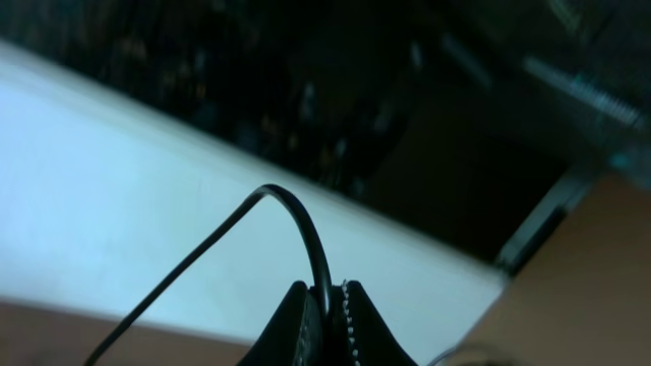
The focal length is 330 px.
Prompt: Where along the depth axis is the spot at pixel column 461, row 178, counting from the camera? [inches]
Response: 35.0 in

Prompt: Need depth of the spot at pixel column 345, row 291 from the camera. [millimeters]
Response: 86 mm

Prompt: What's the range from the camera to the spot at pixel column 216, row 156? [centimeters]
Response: 53.5 cm

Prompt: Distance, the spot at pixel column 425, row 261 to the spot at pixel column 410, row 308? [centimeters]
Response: 15.2 cm

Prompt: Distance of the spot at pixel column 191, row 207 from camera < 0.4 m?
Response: No

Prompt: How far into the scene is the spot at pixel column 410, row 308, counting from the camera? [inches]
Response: 33.9 in

